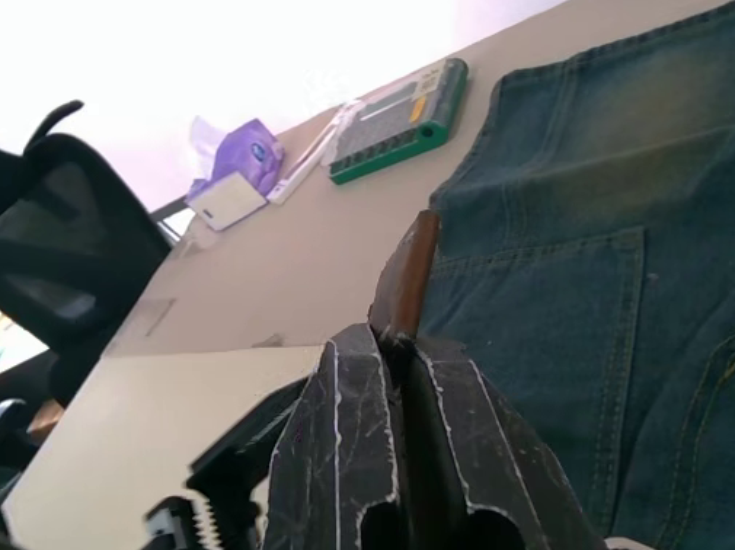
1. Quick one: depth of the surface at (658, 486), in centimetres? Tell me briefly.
The camera is separated from the surface at (658, 486) by 22.4 centimetres.
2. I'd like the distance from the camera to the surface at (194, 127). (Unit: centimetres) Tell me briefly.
Seen from the camera, the surface at (194, 127) lies at a depth of 72.9 centimetres.
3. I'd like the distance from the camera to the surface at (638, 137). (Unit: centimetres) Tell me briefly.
From the lens, the surface at (638, 137) is about 35.7 centimetres away.
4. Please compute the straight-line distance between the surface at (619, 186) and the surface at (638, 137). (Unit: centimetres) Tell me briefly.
The straight-line distance between the surface at (619, 186) and the surface at (638, 137) is 4.4 centimetres.
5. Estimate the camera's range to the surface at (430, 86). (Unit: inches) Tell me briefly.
In camera coordinates, the surface at (430, 86) has a depth of 22.4 inches.
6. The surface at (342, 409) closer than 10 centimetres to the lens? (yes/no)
Yes
